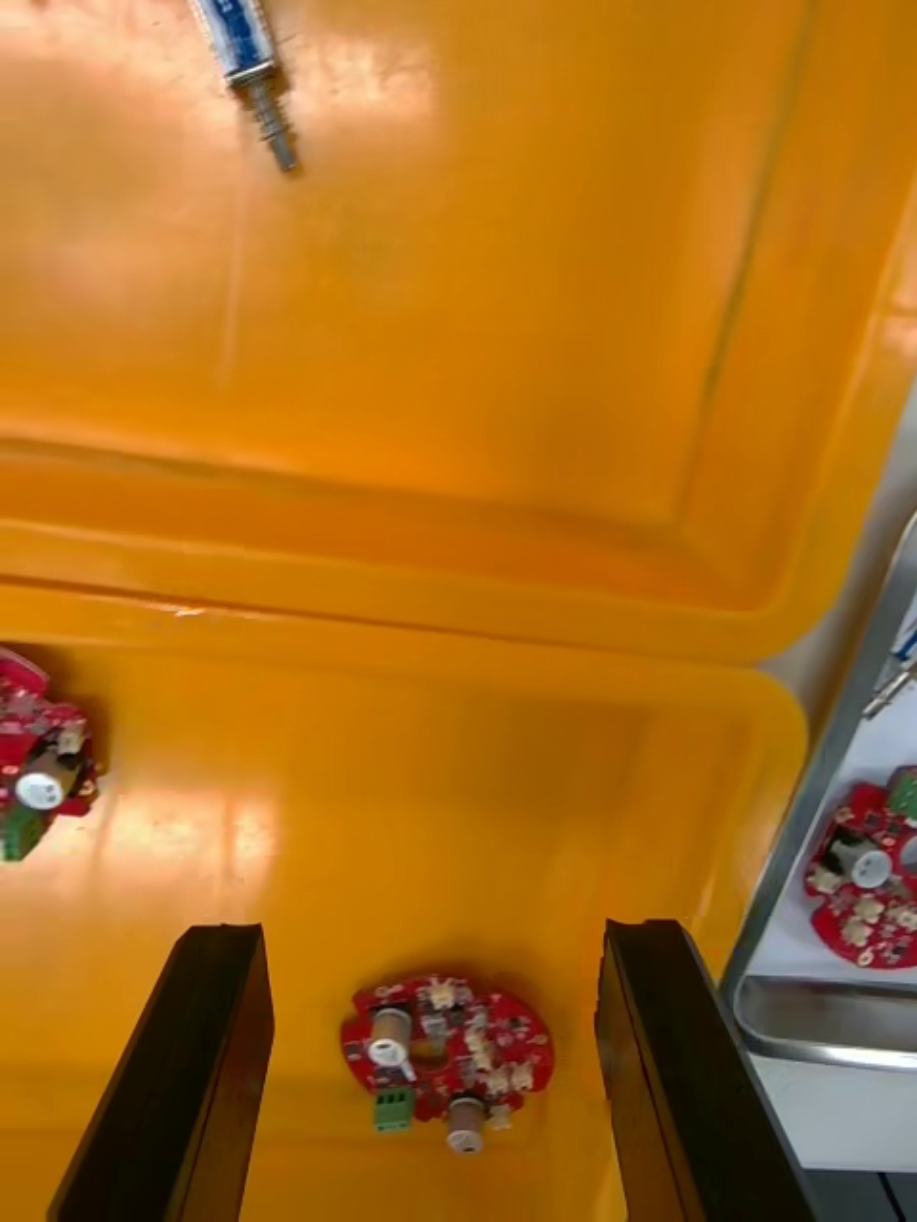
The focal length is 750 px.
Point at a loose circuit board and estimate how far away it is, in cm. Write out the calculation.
Pixel: (451, 1060)
Edges: (343, 1029), (542, 1089)
Apparent size = sqrt((542 - 343)^2 + (1089 - 1029)^2) = 208 px
Real size: about 9.0 cm
Distance = focal length * real size / apparent size = 750 * 9.0 / 208 = 32.5 cm
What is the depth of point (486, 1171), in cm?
34.1
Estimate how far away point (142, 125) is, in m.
0.206
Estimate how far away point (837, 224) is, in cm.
18.9
